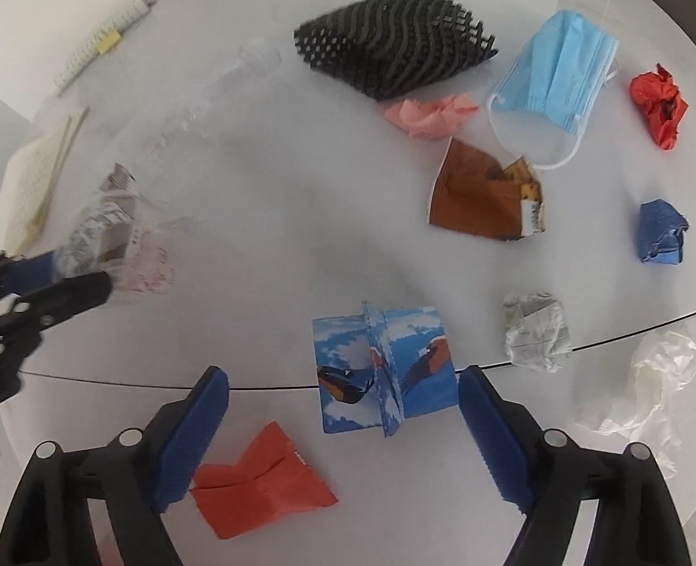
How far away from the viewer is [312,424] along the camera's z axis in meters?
0.170

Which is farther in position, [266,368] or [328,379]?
[266,368]

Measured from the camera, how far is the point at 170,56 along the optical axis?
29.9 centimetres

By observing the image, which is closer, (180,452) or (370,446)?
(180,452)

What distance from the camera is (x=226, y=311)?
0.642 feet

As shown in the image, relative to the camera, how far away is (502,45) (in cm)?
20.6

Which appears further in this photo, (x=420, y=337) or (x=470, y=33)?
(x=470, y=33)

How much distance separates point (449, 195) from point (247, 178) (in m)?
0.135

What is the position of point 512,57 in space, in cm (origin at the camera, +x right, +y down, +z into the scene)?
(13.5, -18.3, 20.1)

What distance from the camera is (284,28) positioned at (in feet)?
0.854

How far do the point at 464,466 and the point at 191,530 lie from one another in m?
0.188

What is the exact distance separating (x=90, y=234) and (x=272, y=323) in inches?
4.40

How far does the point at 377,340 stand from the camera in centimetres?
13.4

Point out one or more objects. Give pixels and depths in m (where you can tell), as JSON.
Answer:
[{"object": "blue patterned wrapper", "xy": [381, 375], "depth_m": 0.131}, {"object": "crumpled grey paper ball", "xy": [537, 332], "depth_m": 0.135}, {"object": "orange wrapper", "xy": [263, 482], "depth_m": 0.145}, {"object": "clear plastic scrap", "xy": [650, 386]}]

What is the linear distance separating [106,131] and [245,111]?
0.703 ft

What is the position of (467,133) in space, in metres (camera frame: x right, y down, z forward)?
(0.078, -0.097, 0.191)

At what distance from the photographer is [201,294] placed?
20.2cm

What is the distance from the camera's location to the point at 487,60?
20.4cm
